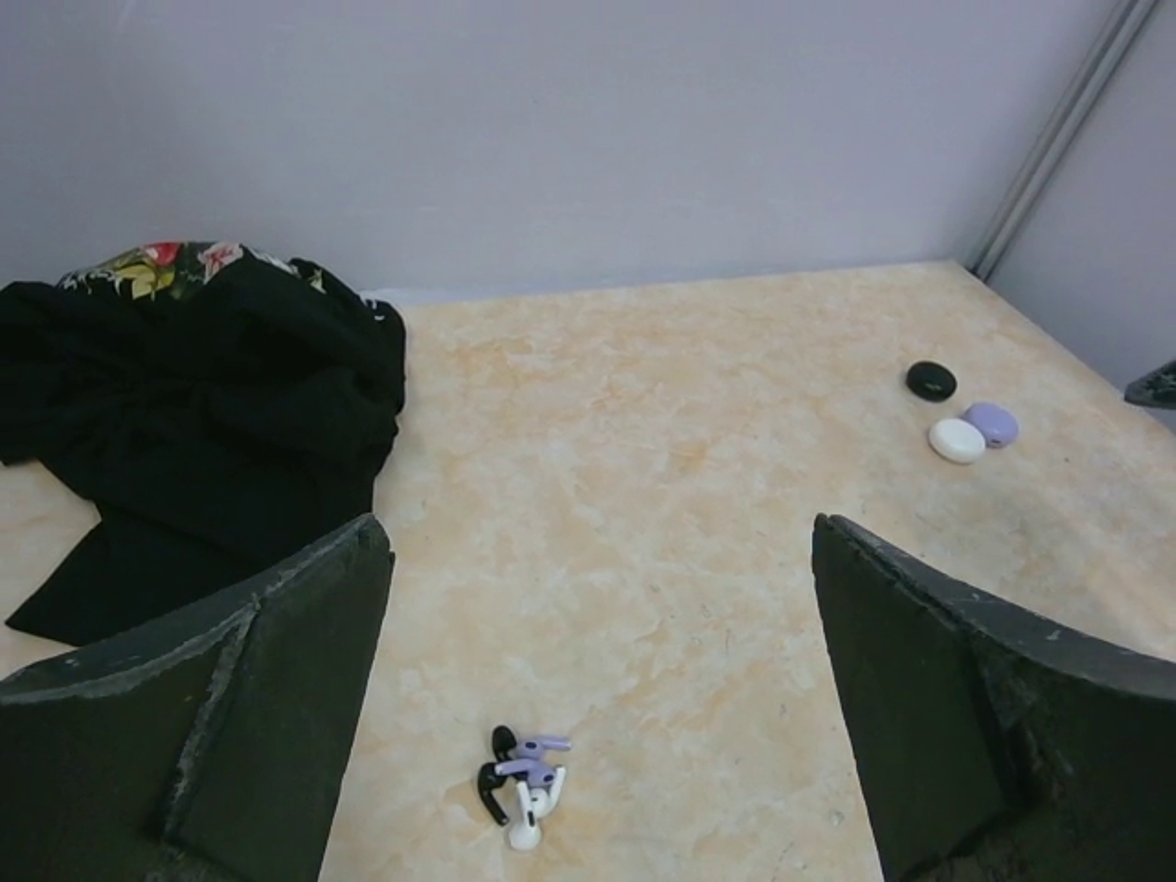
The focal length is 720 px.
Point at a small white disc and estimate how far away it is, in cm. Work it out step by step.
Location: (958, 440)
Edge pixels: (939, 423), (977, 460)
Span in the image = sqrt((977 - 939)**2 + (460 - 423)**2) = 53 px
Physical span ~ 4.7 cm
Depth = focal length * physical span / span in the image = 720 * 4.7 / 53 = 63.8 cm
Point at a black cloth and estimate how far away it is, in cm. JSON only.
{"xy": [223, 418], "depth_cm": 49.3}
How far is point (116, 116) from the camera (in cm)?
51.8
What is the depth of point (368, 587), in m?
0.136
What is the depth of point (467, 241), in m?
0.690
